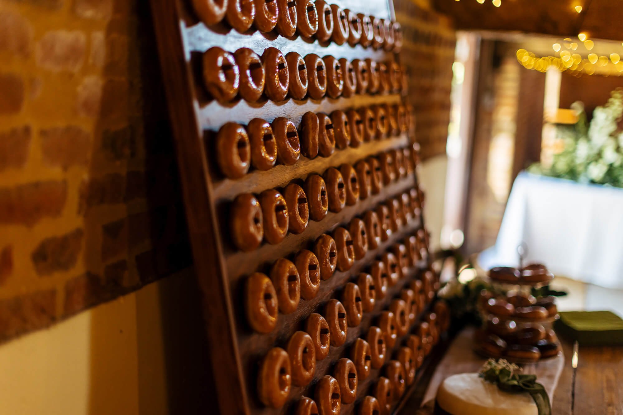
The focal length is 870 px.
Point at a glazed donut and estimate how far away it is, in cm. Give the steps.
Pixel: (261, 303)
Edges: (257, 272), (264, 332)
Span in pixels = sqrt((264 - 257)^2 + (332 - 272)^2) = 60 px
Physical span ≈ 9.4 cm
Distance = focal length * physical span / span in pixels = 870 * 9.4 / 60 = 136.3 cm
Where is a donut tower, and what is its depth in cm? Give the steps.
Pixel: (517, 316)
Edges: (517, 270), (517, 362)
Span in pixels = 362 - 270 = 92 px
Physical span ≈ 22.8 cm
Distance = focal length * physical span / span in pixels = 870 * 22.8 / 92 = 215.6 cm
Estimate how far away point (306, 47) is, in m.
1.61
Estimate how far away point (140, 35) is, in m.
1.43
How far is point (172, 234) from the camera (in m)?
1.55
